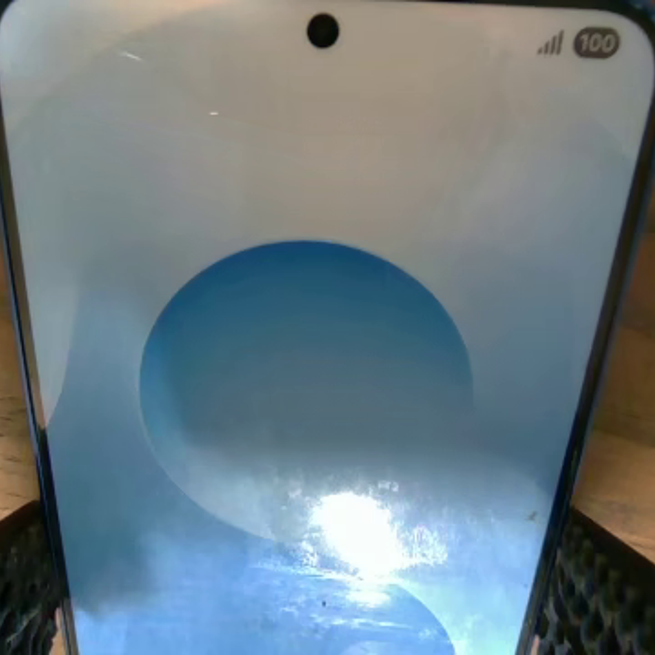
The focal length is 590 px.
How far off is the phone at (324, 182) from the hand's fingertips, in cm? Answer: Roughly 6 cm.
